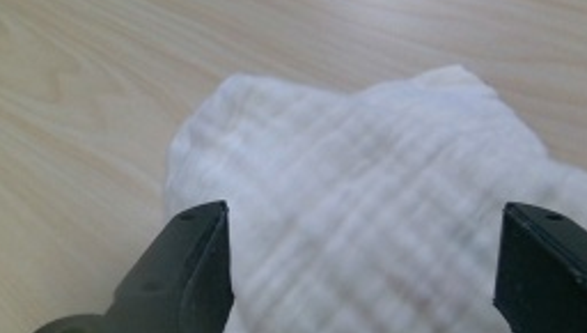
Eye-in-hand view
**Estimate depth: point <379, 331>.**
The camera is 12.3 cm from point <379, 331>.

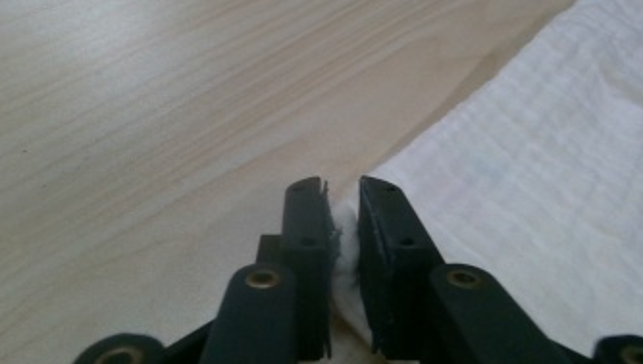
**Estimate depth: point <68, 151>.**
The camera is 12.0 cm from point <68, 151>.

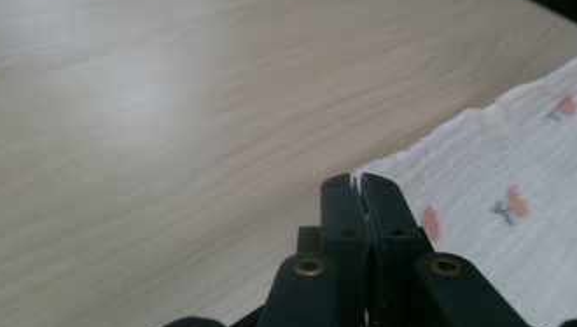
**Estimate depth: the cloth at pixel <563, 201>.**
The camera is 21.1 cm from the cloth at pixel <563, 201>.

